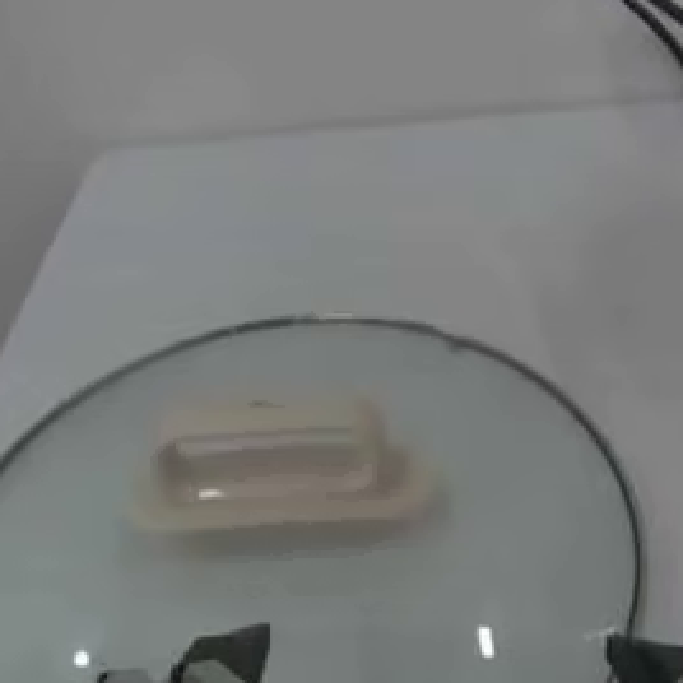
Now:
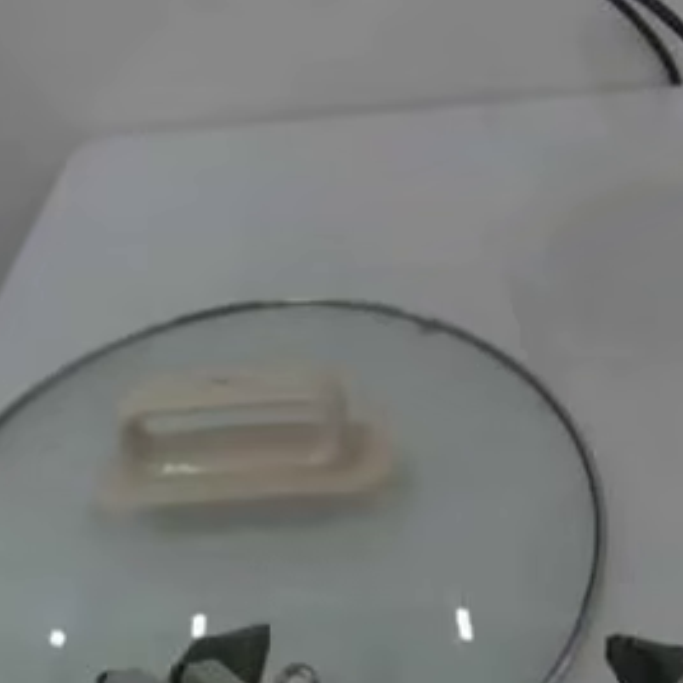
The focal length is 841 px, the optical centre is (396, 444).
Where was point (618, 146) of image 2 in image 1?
[644, 162]
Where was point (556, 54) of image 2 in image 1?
[581, 69]
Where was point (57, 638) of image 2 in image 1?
[82, 659]
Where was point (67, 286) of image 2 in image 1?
[93, 302]
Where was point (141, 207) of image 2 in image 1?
[165, 222]
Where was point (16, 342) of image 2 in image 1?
[42, 358]
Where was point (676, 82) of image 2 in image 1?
out of view
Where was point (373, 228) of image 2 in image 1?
[399, 244]
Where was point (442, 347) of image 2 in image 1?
[472, 367]
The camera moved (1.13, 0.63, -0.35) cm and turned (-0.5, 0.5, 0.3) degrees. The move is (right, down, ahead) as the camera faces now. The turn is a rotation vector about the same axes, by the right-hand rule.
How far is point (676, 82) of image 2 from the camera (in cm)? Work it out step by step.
Same point in image 1: out of view, so can't triangulate
Depth by eye ≈ 62.6 cm
